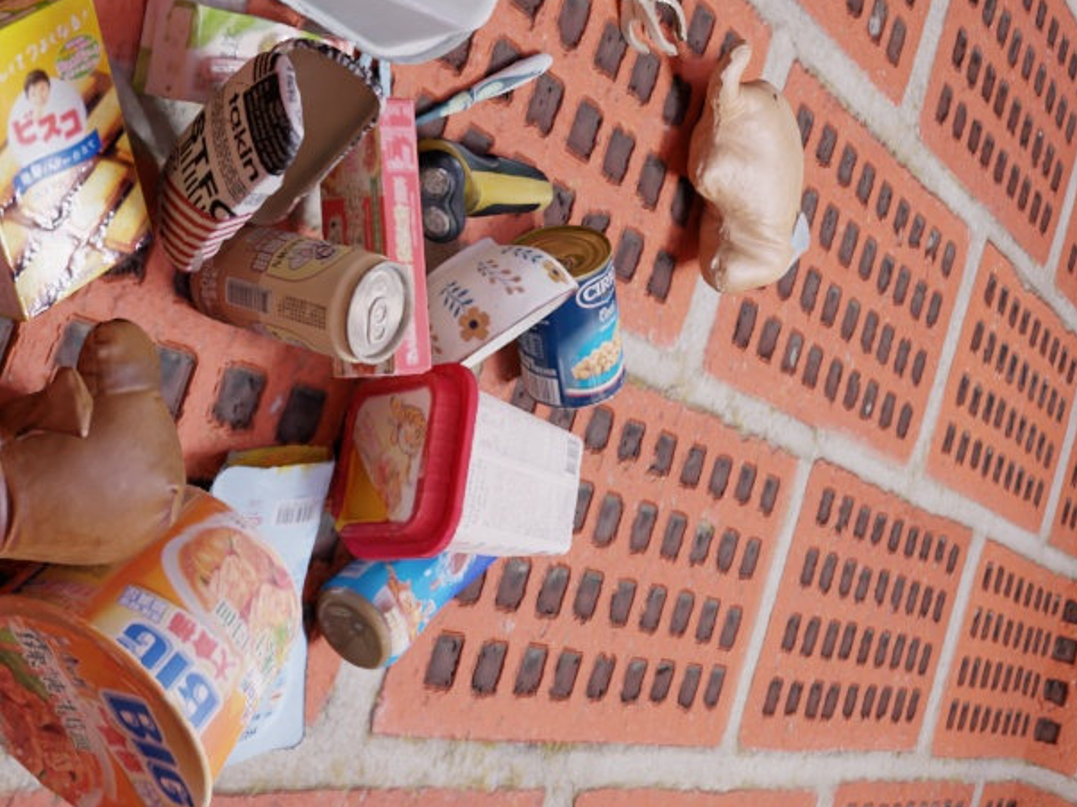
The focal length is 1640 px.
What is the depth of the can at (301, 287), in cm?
88.0
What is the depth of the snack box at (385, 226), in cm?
92.4
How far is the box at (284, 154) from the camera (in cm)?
81.9
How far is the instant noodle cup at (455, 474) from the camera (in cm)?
100.8
